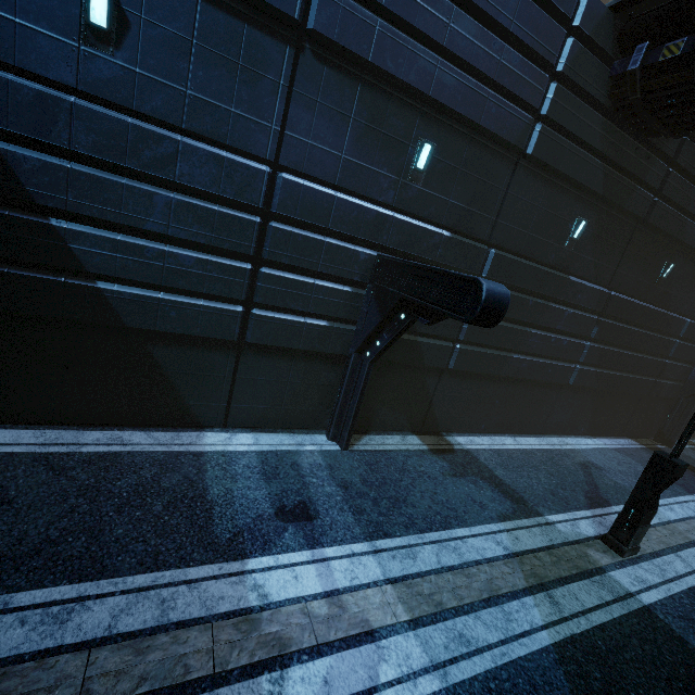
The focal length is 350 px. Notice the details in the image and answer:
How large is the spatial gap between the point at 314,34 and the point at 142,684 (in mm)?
9697

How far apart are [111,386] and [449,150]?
30.0 ft

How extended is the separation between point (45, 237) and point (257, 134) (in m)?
4.09

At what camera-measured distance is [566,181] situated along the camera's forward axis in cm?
988

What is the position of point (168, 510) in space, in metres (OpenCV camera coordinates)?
(-2.98, 2.72, 5.79)

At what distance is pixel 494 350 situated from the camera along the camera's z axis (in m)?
11.0

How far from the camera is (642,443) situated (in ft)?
53.8

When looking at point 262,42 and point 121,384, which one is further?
point 121,384

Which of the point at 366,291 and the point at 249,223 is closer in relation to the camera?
the point at 249,223

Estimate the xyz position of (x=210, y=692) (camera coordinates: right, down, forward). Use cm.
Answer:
(-148, 373, 376)

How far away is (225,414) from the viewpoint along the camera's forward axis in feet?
28.1

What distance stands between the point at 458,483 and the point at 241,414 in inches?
227

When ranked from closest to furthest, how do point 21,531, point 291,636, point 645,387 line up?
point 291,636 < point 21,531 < point 645,387

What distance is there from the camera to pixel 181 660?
154 inches

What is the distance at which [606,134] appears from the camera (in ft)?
31.6

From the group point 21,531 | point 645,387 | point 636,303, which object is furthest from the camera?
point 645,387

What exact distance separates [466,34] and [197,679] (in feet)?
37.9

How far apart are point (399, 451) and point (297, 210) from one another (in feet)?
22.1

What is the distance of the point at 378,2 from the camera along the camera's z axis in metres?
6.48

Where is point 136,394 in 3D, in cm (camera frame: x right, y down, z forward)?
(-449, 101, 739)

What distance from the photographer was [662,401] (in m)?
16.9

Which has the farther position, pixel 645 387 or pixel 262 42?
pixel 645 387

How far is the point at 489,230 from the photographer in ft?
31.1
